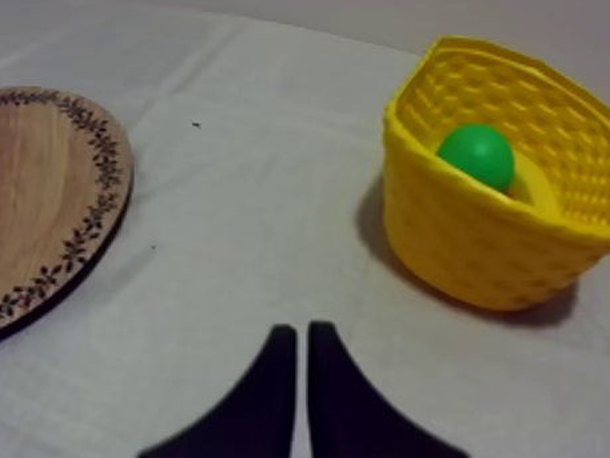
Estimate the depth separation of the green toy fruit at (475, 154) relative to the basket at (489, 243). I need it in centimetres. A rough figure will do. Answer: 11cm
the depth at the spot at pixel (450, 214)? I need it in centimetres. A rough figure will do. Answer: 30cm
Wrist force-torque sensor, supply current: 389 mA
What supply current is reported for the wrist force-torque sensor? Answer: The reported supply current is 389 mA.
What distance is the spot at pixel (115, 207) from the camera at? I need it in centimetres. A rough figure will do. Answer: 36cm
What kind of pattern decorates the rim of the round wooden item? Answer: A dark leafy vine pattern
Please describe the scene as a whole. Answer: A pale, cloth-like surface supports a round wooden board on the left and a yellow basket with a woven texture on the right. Inside the basket are a smooth green round object and a yellow object. Two dark gripper fingers extend into view from the bottom edge.
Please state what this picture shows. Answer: The picture shows a yellow basket holding a round green object and a yellow object, a round wooden board with a dark decorative border, and the dark tips of a gripper above a pale surface.
